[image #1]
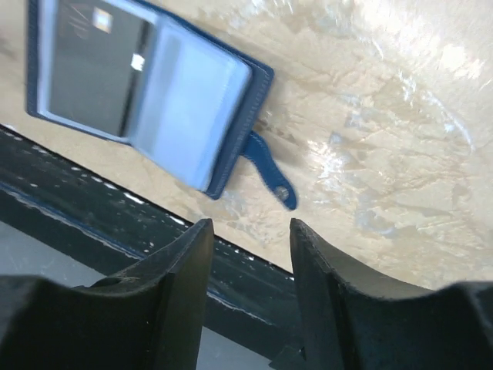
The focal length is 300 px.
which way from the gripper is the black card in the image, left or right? left
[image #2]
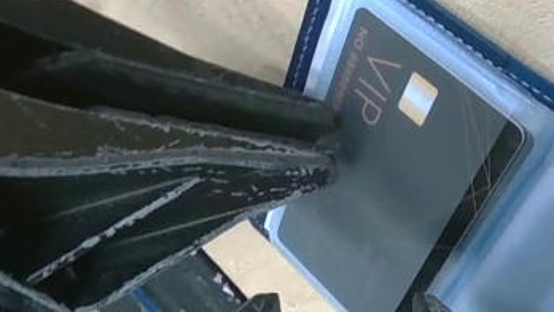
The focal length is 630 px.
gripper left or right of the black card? left
